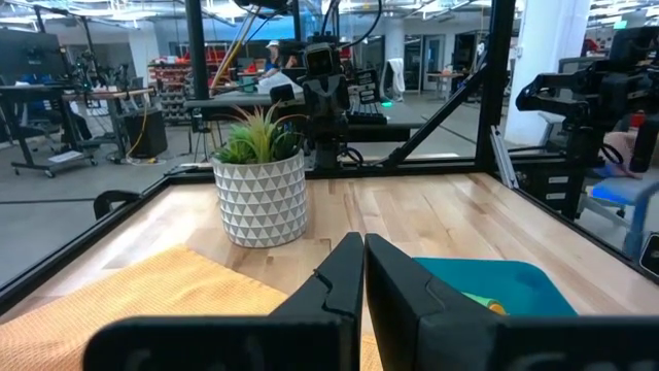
Input: What depth does the camera see the spot at pixel <424, 352> at?
Output: 5.5 centimetres.
Input: What depth does the camera see the spot at pixel <65, 179> at?
Output: 294.6 centimetres.
Input: I want to know how far the spot at pixel <16, 76> is from the camera.
Output: 330.6 centimetres.
